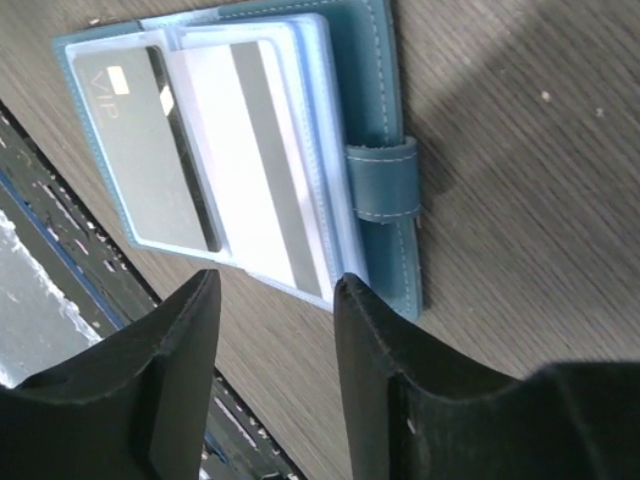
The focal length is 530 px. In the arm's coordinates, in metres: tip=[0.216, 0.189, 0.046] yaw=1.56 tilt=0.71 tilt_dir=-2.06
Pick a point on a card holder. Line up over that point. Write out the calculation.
Card holder: pixel (375, 149)
Where the gripper would land: (318, 244)
Error right in the picture ≈ 0.016 m
Error up in the picture ≈ 0.036 m
Picture right, in the arm's axes = (cos(yaw), sin(yaw)) = (cos(1.56), sin(1.56)) = (0.011, 1.000)
Picture up, in the arm's axes = (-sin(yaw), cos(yaw)) = (-1.000, 0.011)
Move = error right × picture right + error up × picture up = 0.016 × (0.011, 1.000) + 0.036 × (-1.000, 0.011) = (-0.036, 0.016) m
Goal = tip + move = (0.216, 0.189) + (-0.036, 0.016) = (0.180, 0.205) m
Length of the move = √((-0.036)² + 0.016²) = 0.039 m
Lined up already (within 0.02 m)? 0.039 ≥ 0.02, so no
